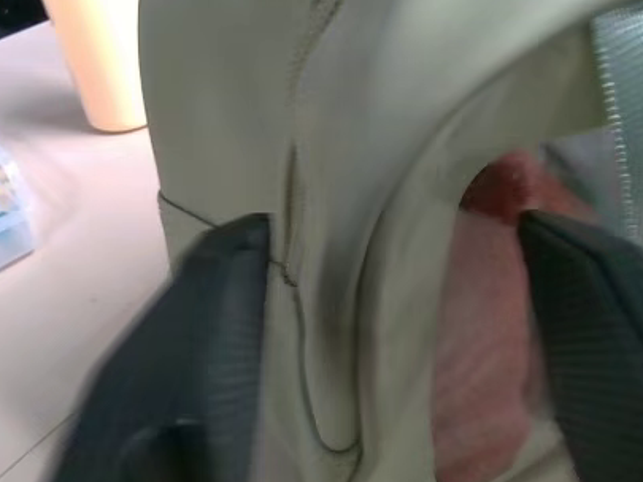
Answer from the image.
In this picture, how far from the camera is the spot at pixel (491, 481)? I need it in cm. 16.7 centimetres.
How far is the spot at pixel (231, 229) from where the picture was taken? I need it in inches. 3.9 inches.
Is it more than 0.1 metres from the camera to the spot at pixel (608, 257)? No.
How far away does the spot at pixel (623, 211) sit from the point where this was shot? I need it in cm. 9.6 centimetres.
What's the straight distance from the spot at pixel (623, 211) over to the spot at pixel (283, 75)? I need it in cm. 6.3 centimetres.
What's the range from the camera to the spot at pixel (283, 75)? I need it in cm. 11.6 centimetres.
